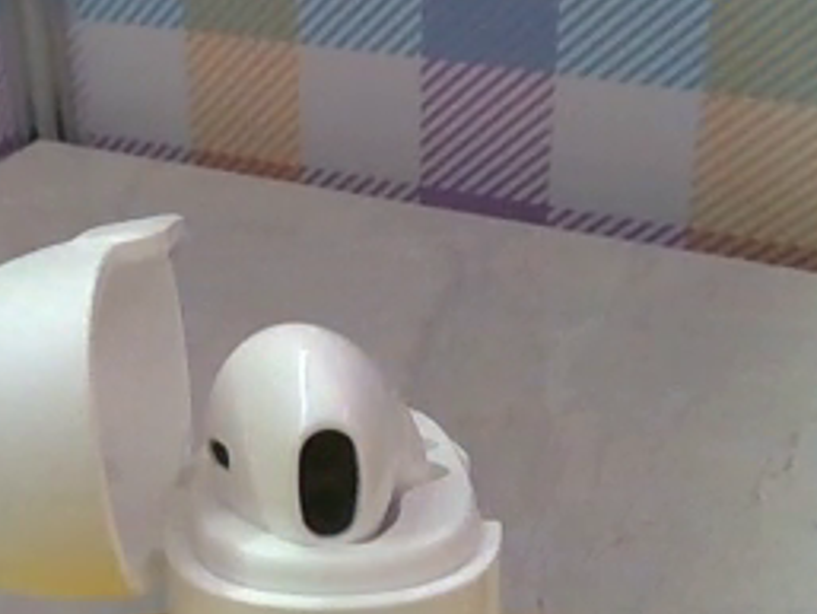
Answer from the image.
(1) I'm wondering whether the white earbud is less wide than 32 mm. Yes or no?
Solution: yes
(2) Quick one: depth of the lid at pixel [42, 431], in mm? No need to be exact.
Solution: 67 mm
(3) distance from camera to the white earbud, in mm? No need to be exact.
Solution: 69 mm
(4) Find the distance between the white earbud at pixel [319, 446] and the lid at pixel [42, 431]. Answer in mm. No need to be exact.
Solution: 15 mm
